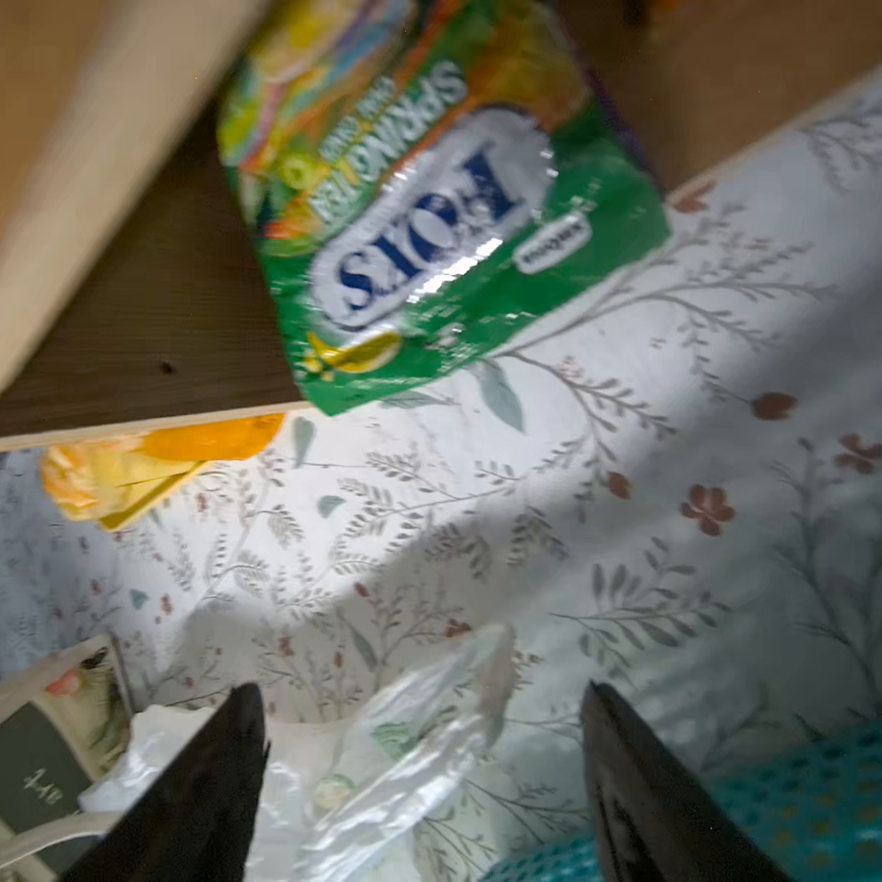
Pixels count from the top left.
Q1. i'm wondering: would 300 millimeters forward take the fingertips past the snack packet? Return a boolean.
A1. true

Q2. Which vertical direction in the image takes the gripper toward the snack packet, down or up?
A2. up

